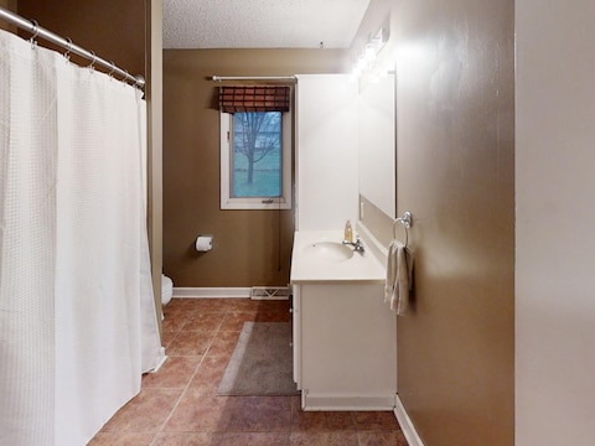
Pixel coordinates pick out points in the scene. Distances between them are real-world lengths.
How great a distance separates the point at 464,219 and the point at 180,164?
11.3ft

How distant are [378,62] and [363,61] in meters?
0.40

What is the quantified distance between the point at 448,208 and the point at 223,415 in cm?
152

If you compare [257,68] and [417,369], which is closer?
[417,369]

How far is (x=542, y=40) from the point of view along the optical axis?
569 mm

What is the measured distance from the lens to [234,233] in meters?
4.28

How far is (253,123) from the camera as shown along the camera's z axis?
4214mm

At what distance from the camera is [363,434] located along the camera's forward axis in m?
1.99

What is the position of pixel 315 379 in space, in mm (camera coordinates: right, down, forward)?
(90, 788, 2148)

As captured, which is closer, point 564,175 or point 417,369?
point 564,175

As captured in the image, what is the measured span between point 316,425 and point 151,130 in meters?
1.91

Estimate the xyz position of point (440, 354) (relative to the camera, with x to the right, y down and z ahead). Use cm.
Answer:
(50, 46, 149)

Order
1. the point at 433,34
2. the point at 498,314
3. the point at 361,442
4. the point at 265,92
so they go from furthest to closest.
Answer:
the point at 265,92
the point at 361,442
the point at 433,34
the point at 498,314

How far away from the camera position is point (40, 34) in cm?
152

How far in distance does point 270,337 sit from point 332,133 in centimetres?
171

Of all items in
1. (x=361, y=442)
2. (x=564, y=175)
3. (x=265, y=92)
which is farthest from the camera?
(x=265, y=92)

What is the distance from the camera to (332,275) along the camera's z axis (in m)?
2.15

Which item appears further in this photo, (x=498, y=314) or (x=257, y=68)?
(x=257, y=68)

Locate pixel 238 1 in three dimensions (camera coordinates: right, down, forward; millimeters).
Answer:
(-414, -1558, 3012)

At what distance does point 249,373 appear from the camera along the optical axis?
261 cm

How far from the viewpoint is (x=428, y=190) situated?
161cm

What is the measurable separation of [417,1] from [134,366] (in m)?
2.19

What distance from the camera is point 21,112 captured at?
1.40 metres
